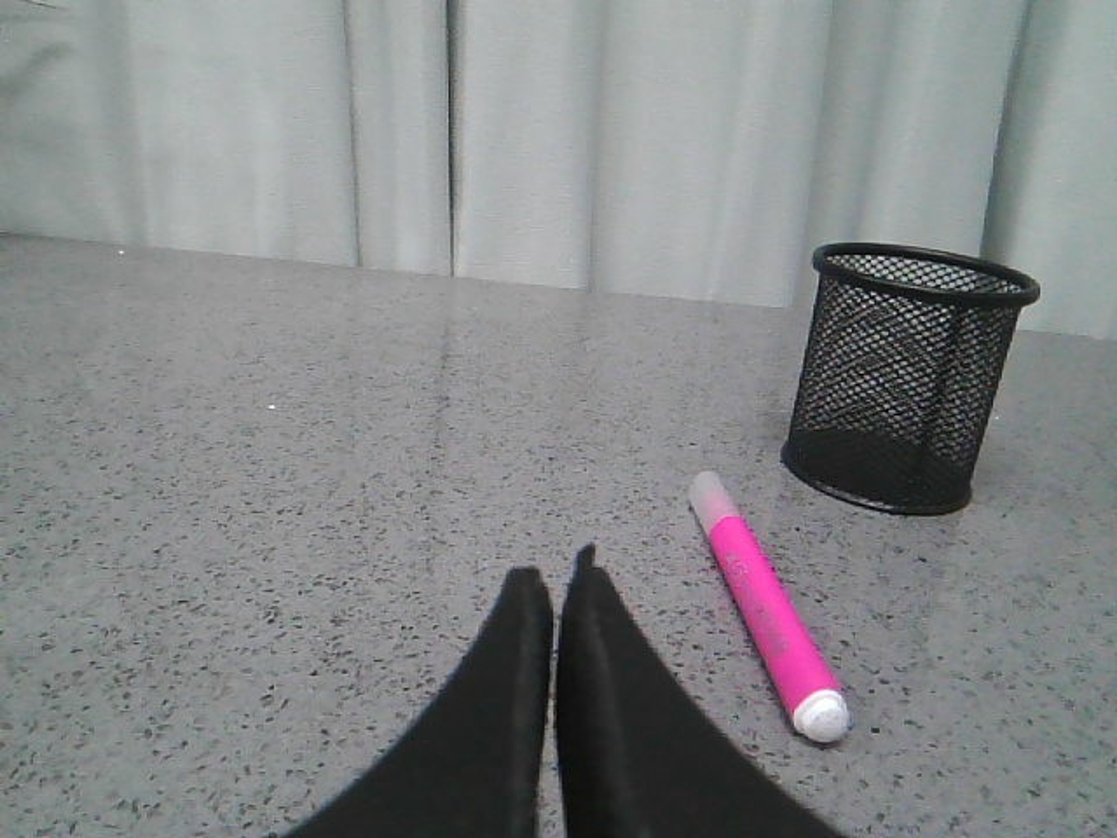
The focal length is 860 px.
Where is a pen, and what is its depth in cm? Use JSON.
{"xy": [767, 604], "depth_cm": 26.8}
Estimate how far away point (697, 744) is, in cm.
7.4
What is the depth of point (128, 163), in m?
0.640
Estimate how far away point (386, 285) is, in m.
0.613
